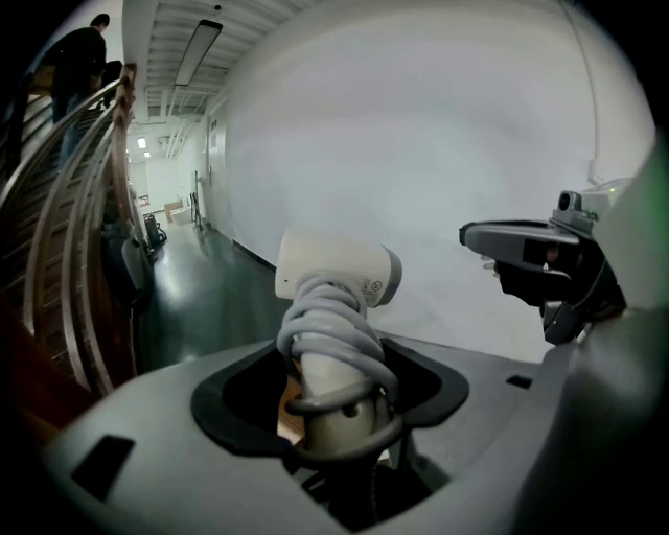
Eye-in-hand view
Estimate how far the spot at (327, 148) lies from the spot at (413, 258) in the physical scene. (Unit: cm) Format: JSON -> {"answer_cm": 82.1}
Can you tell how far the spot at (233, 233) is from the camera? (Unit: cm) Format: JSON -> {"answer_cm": 202.7}
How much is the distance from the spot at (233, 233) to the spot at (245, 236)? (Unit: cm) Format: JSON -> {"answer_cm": 38.8}
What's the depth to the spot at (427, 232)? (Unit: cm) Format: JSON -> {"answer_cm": 68.2}
